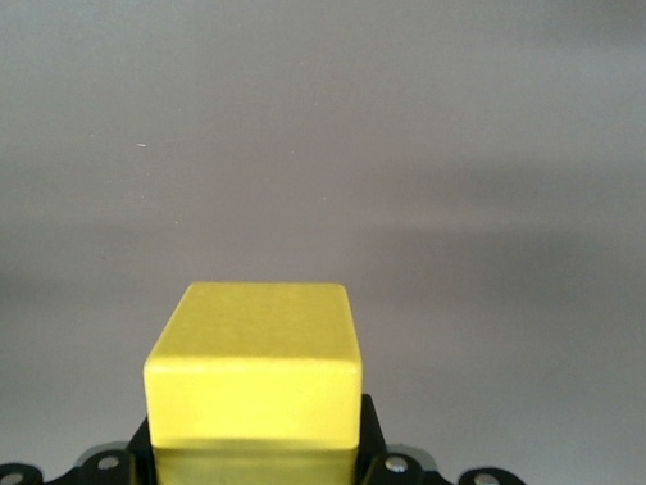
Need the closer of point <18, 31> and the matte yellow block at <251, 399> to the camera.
matte yellow block at <251, 399>
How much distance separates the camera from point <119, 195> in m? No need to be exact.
0.41
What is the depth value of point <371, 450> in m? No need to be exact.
0.12
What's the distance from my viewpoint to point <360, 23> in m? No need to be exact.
0.37
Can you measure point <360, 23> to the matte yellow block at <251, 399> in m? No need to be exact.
0.33
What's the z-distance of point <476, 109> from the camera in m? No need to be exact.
0.39
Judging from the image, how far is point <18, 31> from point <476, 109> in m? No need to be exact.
0.36
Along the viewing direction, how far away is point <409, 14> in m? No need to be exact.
0.37
